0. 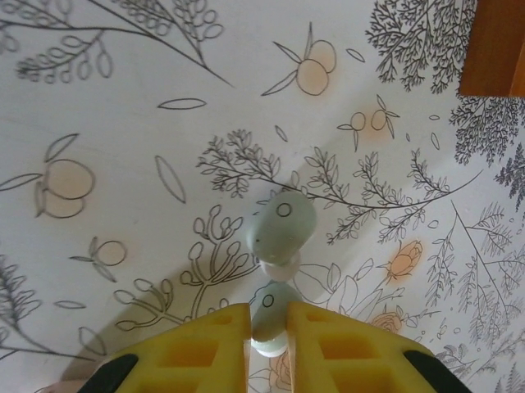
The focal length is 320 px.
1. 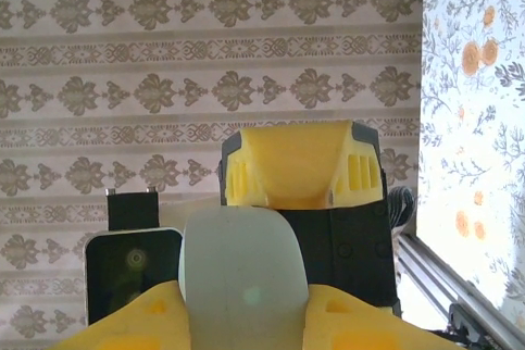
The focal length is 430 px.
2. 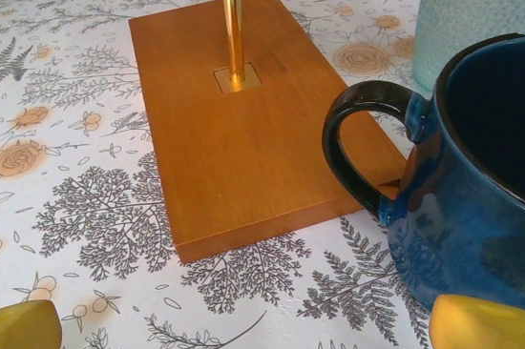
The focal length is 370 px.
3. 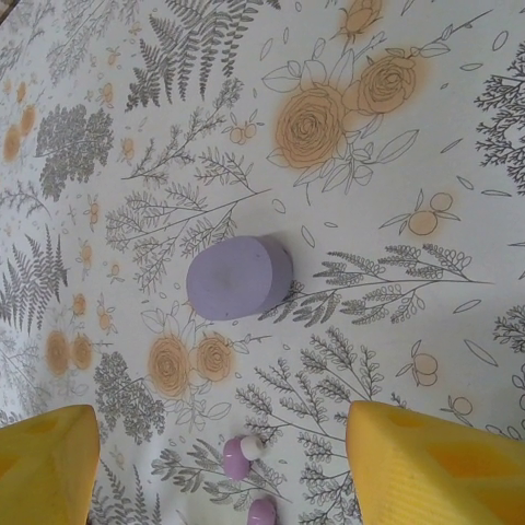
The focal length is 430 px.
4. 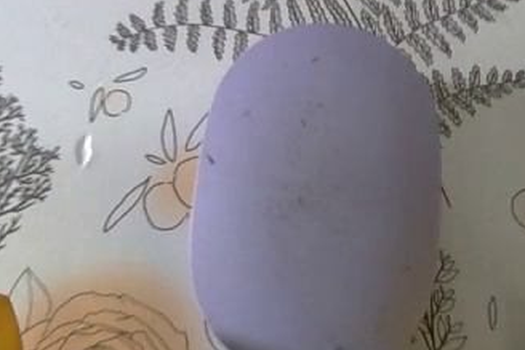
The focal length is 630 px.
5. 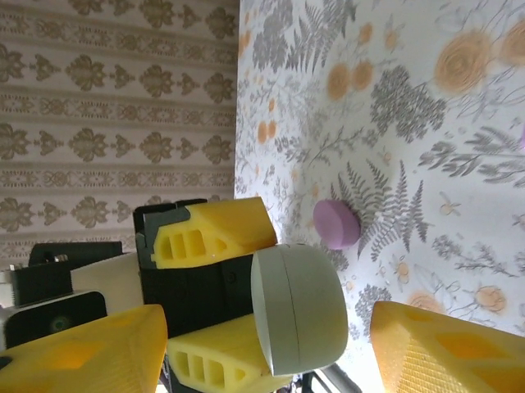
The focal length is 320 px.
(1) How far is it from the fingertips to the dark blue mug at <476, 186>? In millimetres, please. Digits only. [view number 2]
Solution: 69
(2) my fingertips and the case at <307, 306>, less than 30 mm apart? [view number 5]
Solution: Yep.
